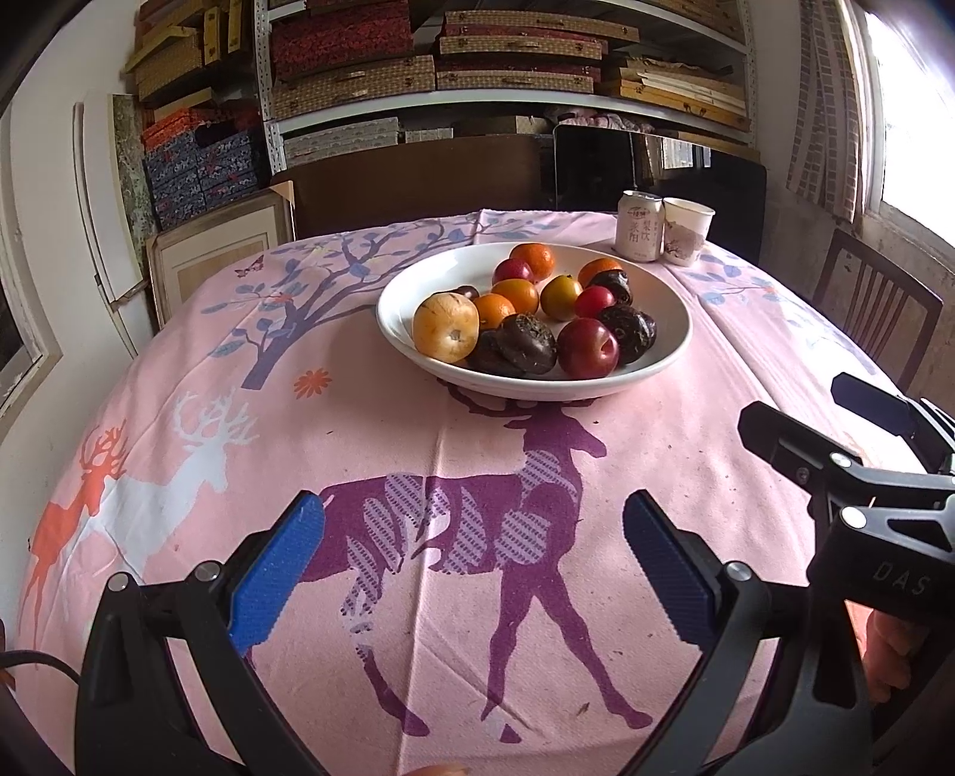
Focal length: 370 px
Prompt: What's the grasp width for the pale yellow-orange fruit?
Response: 4.0cm

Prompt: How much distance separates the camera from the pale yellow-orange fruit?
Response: 21.1cm

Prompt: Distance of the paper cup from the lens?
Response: 38.2cm

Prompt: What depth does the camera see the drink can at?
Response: 40.0cm

